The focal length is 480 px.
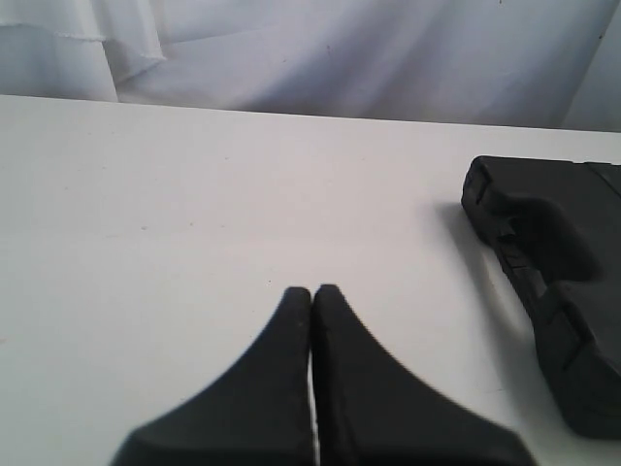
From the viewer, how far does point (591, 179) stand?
45.5 centimetres

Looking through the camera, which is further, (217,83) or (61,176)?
(217,83)

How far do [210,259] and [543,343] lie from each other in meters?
0.262

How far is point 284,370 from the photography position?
0.077 metres

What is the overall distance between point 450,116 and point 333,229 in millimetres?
544

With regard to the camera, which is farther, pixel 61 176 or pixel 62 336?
pixel 61 176

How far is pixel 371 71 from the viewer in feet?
2.759

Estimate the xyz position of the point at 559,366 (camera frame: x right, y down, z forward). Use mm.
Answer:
(154, 95, 297)

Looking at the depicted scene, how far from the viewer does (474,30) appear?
815 millimetres

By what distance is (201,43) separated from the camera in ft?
2.648

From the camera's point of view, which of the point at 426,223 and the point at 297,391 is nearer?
the point at 297,391

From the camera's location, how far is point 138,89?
2.810ft

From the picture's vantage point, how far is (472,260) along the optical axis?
0.428 meters

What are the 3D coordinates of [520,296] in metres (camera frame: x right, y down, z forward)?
(0.157, 0.063, 0.356)

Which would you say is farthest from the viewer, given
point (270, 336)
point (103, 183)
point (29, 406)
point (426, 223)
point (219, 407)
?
point (103, 183)

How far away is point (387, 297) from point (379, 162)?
0.235 metres

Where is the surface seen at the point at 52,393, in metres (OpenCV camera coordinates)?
(-0.159, 0.113, 0.299)

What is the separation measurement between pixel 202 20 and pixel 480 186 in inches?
21.98

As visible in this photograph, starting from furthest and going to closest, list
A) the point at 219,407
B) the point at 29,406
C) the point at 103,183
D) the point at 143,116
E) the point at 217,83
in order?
the point at 217,83, the point at 143,116, the point at 103,183, the point at 29,406, the point at 219,407

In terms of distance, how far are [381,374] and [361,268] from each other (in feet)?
1.110

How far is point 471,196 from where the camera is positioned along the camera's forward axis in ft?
1.543

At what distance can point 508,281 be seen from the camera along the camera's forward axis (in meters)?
0.408

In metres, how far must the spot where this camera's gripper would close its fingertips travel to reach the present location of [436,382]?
0.231

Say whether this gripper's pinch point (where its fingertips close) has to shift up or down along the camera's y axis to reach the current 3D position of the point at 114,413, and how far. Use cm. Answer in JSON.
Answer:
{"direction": "down", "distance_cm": 8.9}

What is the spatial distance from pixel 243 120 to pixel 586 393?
516 mm

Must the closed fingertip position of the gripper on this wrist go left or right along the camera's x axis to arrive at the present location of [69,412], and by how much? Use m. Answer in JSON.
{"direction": "left", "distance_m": 0.145}

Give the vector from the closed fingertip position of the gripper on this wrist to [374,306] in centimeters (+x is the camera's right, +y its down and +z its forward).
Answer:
(5.0, 4.3, 25.5)
